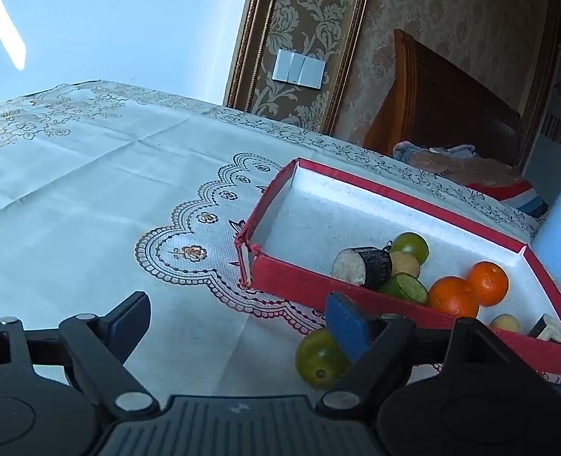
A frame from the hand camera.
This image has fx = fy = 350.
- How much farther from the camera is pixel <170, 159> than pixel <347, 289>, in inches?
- Approximately 6.5 inches.
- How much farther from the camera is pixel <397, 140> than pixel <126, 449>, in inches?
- Approximately 46.0 inches.
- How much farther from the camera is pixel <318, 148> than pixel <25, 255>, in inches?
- Approximately 15.3 inches.
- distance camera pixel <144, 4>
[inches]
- Approximately 26.9 inches.
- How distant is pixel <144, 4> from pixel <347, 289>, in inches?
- Approximately 32.6 inches.
